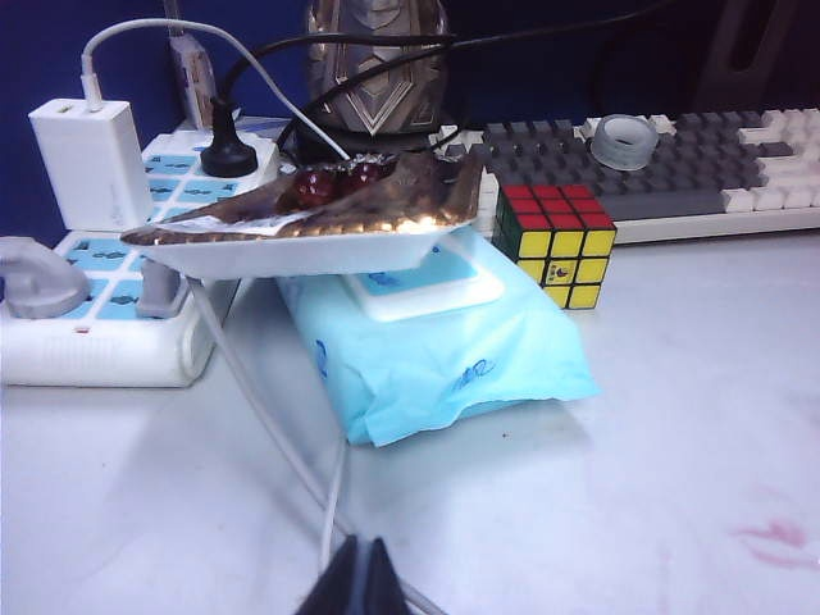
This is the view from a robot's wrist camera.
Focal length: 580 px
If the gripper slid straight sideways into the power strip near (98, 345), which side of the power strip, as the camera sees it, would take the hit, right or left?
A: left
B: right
B
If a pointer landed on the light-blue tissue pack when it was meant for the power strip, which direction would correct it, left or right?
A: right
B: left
B
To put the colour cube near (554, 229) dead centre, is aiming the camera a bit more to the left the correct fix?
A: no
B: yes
A
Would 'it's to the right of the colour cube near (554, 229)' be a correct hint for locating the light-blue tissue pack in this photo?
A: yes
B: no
B
